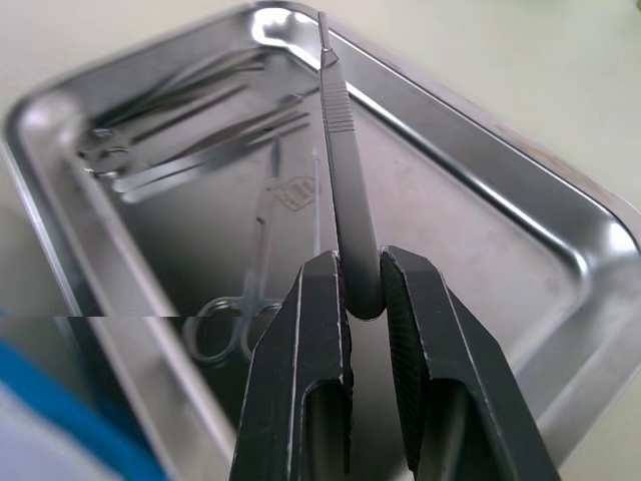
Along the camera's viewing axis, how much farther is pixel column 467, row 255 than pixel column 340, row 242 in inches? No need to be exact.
3 inches
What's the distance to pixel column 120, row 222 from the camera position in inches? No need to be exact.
8 inches
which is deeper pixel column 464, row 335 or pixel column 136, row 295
pixel column 136, row 295
